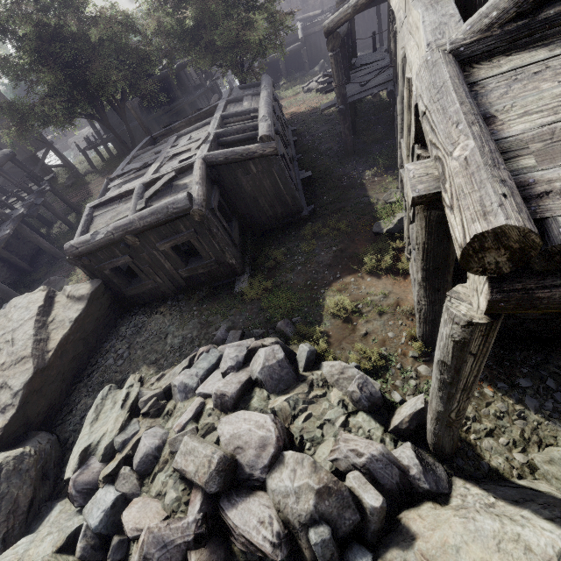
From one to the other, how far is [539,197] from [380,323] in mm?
4951

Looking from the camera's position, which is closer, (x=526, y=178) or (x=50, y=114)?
(x=526, y=178)

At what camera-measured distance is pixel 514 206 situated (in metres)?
1.69

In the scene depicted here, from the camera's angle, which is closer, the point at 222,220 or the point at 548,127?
the point at 548,127

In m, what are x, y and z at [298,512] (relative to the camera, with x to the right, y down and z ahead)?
(0.23, 3.03, 3.67)

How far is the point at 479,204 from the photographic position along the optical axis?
5.86ft

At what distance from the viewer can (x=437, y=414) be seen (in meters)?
3.55

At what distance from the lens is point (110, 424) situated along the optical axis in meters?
6.02

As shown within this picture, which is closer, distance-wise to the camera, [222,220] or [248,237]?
[222,220]

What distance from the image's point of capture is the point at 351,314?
275 inches

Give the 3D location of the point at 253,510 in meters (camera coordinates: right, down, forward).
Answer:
(-0.37, 3.19, 3.89)

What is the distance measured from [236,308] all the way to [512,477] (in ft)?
22.2

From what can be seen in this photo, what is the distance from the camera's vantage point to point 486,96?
2.48 meters

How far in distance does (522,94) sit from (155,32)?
69.1ft

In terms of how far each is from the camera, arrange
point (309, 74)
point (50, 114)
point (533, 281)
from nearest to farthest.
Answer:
point (533, 281) < point (50, 114) < point (309, 74)

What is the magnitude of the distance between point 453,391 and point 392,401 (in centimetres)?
248

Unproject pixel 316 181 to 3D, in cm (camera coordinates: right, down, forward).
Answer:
(158, -438, 1245)

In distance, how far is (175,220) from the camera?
26.1 feet

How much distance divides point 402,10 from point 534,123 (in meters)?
6.58

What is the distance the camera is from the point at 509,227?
5.35 feet

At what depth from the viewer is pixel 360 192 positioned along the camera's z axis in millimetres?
10695

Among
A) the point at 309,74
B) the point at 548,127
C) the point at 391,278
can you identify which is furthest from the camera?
the point at 309,74

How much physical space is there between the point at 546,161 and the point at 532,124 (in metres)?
0.42
